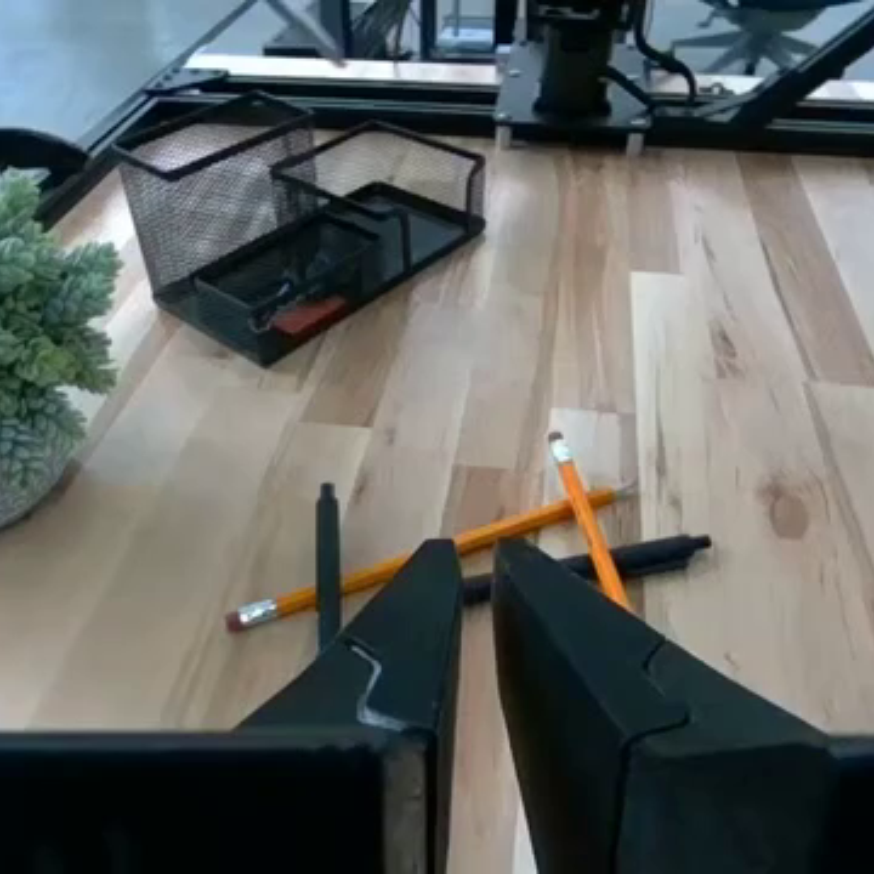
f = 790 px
- the short orange pen-like stick near <583, 506> horizontal offset from tool tip: 6.2 cm to the right
- the short orange pen-like stick near <583, 506> ahead of fingertips along the tool axis: 21.9 cm
